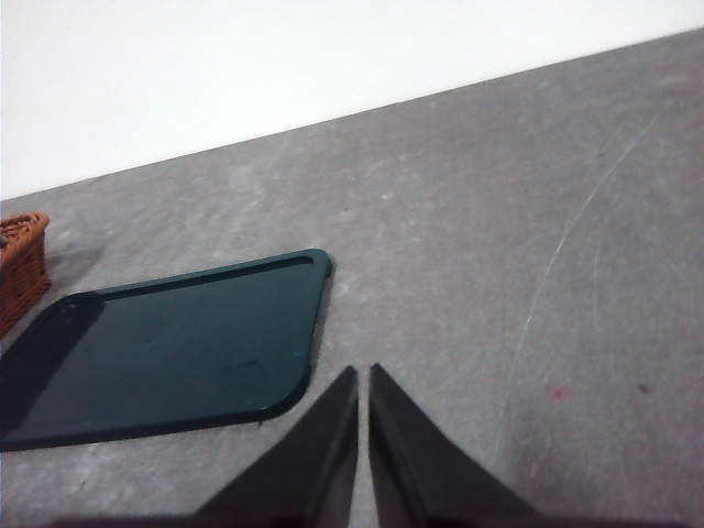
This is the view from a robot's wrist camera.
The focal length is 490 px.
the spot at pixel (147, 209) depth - 60.7 centimeters
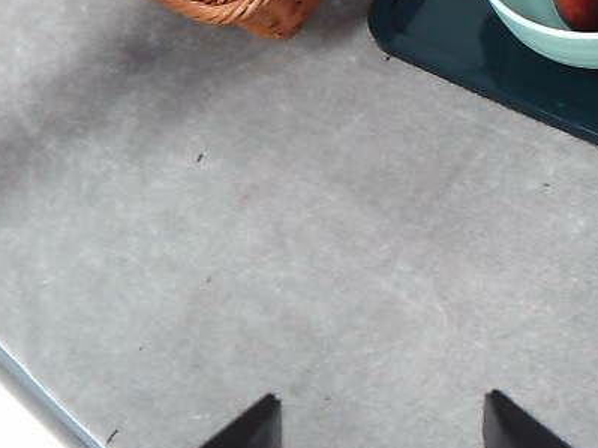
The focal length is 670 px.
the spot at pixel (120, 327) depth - 37.6 centimeters
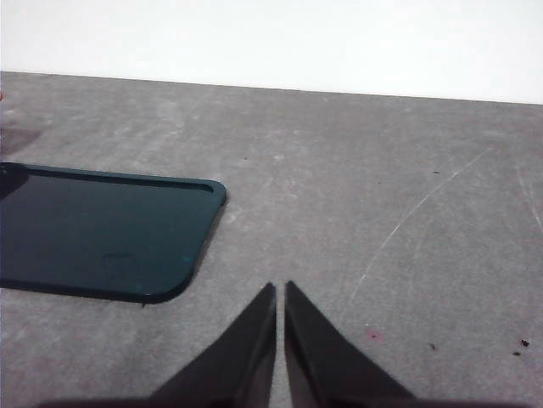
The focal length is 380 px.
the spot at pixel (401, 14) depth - 61.8 centimeters
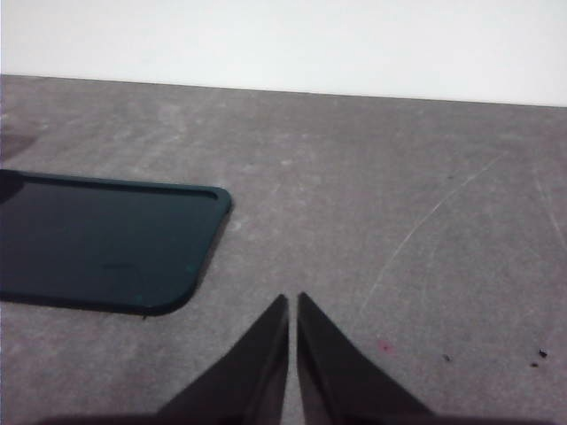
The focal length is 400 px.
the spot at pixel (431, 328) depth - 26.8 centimeters
